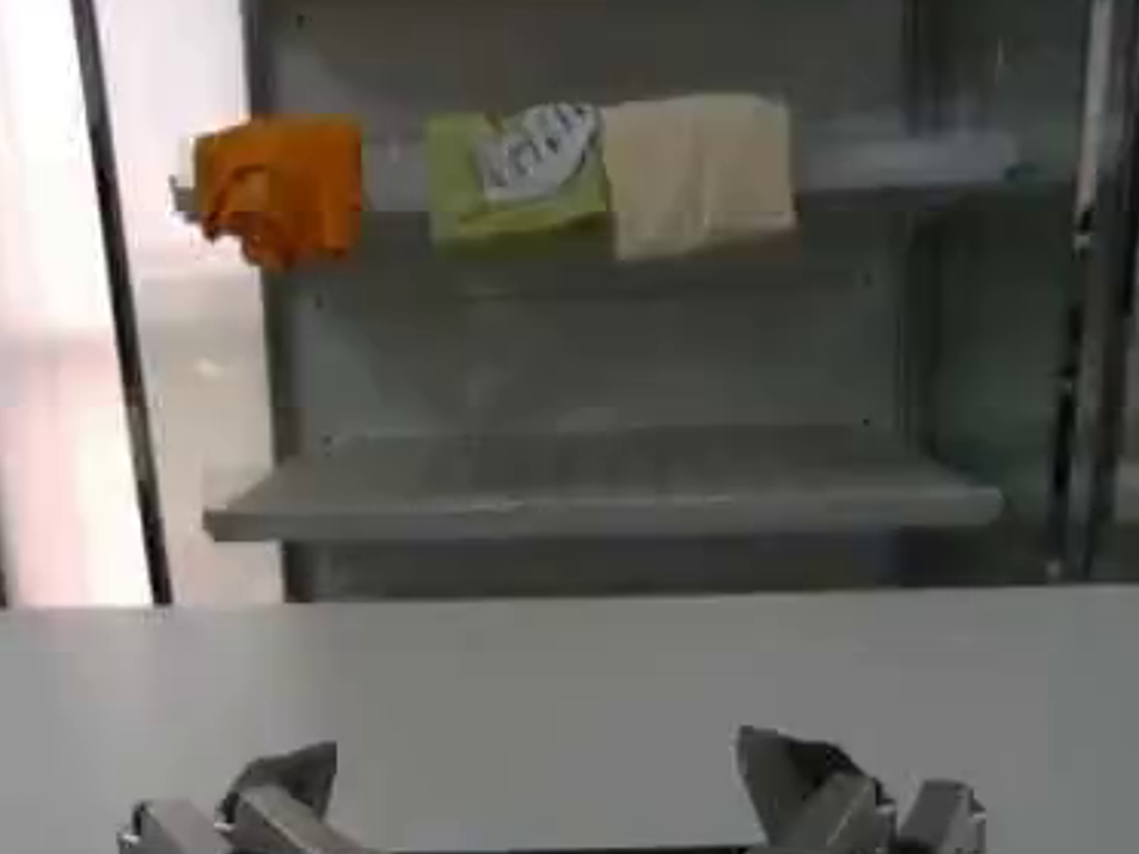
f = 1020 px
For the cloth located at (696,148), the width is 0.191 meters.
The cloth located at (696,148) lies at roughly 1.057 meters from the camera.
